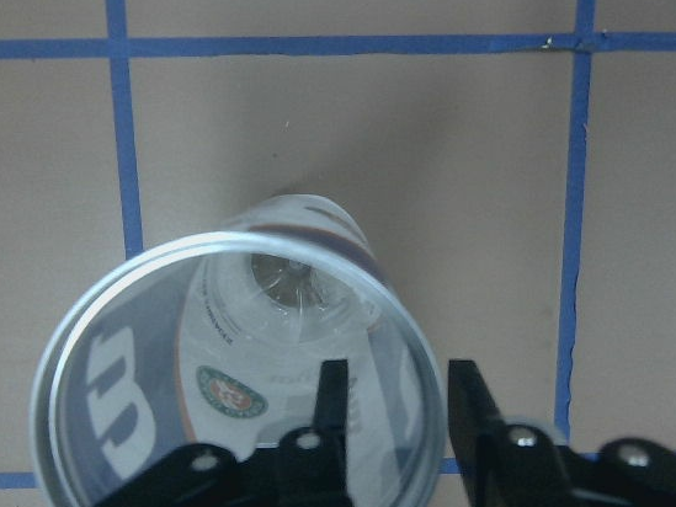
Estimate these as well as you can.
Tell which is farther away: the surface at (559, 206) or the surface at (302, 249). The surface at (559, 206)
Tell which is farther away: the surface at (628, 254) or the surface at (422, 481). The surface at (628, 254)
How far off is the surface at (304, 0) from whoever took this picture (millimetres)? About 289 millimeters
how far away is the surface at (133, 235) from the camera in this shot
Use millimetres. About 308 millimeters
